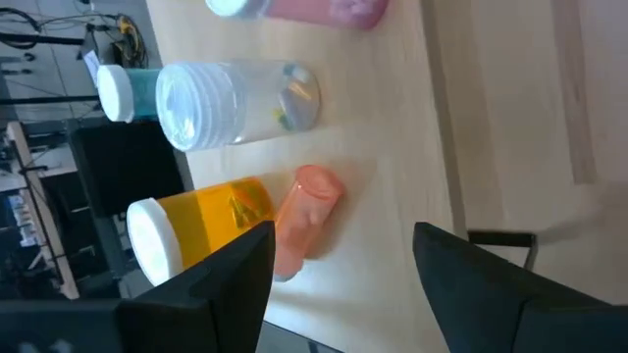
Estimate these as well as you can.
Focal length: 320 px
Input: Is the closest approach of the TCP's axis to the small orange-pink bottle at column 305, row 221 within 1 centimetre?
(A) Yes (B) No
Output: (B)
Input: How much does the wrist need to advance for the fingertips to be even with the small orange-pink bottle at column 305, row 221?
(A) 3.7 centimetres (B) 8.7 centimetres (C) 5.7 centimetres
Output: (A)
